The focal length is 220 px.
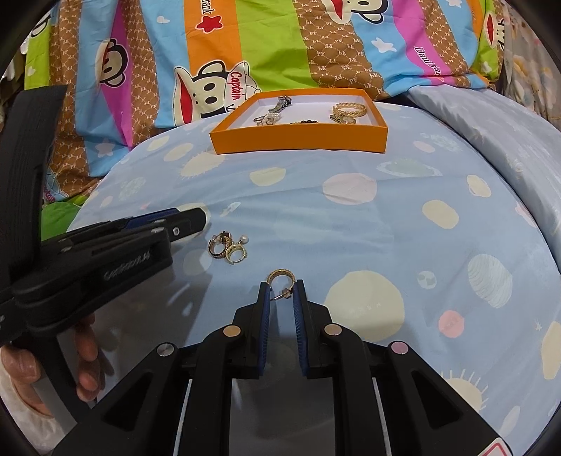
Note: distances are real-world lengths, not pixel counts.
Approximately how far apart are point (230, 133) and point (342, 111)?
0.590 ft

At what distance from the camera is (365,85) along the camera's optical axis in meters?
0.345

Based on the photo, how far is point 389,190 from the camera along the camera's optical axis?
17.0 cm

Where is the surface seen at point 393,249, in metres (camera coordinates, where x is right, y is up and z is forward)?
(0.076, -0.009, 0.133)

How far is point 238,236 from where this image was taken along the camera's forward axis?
0.531ft

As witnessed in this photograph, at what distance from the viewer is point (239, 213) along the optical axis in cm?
17.8

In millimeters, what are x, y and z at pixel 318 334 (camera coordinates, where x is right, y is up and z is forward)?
(15, -39, 79)

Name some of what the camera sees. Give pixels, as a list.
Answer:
- small gold hoop earring (281,277)

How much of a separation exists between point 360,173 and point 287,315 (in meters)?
0.146

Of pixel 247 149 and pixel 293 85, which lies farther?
pixel 293 85

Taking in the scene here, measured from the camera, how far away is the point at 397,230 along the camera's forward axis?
14.3 centimetres

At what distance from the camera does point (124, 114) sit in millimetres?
436

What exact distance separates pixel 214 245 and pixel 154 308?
0.067 meters

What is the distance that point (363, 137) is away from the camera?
0.663 ft

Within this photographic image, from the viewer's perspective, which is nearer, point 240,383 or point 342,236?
point 240,383

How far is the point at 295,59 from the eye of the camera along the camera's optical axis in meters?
0.372

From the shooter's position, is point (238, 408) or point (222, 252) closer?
point (238, 408)

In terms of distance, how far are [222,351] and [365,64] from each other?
1.785 ft
